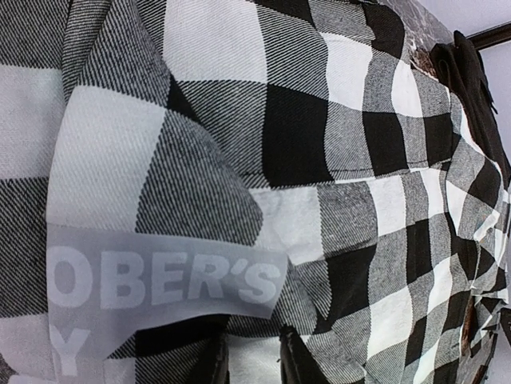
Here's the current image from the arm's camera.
The gripper is lined up with the white lettering located at x=112, y=260 once it moves 3.7 centimeters to the left and 4.6 centimeters up.
Ignoring sideways offset, the cloth located at x=265, y=124 is ahead of the fingertips along the gripper's pointing direction by 3.8 centimeters.
The sideways and vertical offset from the gripper's axis to the black garment located at x=458, y=63 is 23.5 centimeters to the right and 13.0 centimeters up.
The end effector points straight at the cloth located at x=265, y=124 after shifting 0.4 centimeters to the right and 7.0 centimeters up.
